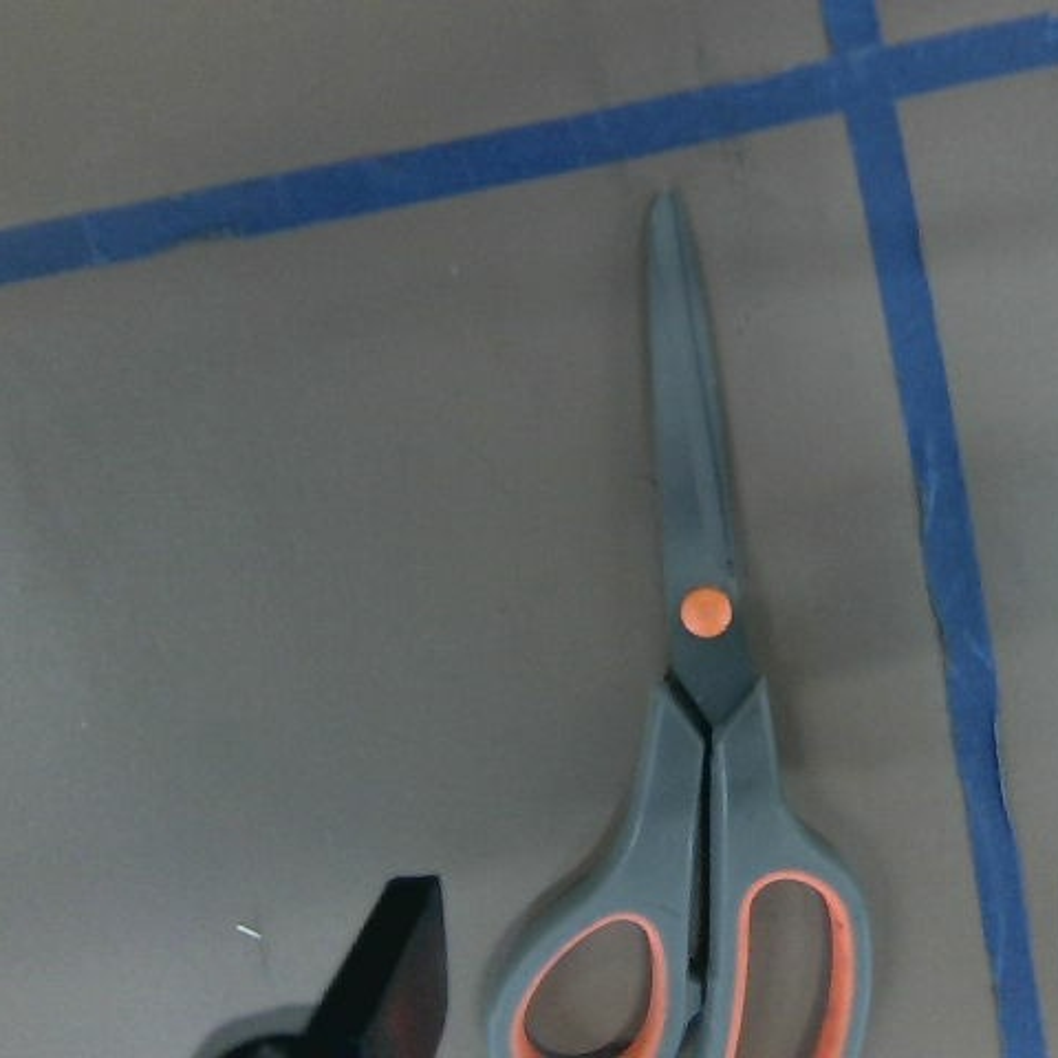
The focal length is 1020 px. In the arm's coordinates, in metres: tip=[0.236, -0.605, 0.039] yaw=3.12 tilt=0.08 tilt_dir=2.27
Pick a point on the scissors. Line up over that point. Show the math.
Scissors: pixel (710, 836)
Spot straight below the gripper: (719, 782)
Error right in the picture ~ -0.002 m
Error up in the picture ~ -0.013 m
Picture right, in the arm's axes = (cos(yaw), sin(yaw)) = (cos(3.12), sin(3.12)) = (-1.000, 0.022)
Picture up, in the arm's axes = (-sin(yaw), cos(yaw)) = (-0.022, -1.000)
Move = error right * picture right + error up * picture up = -0.002 * (-1.000, 0.022) + (-0.013) * (-0.022, -1.000) = (0.002, 0.013) m
Target = tip + move = (0.236, -0.605) + (0.002, 0.013) = (0.238, -0.592) m
Length of the move = sqrt(0.002**2 + 0.013**2) = 0.013 m
Lined up before the move (within 0.02 m)? 0.013 < 0.02, so yes
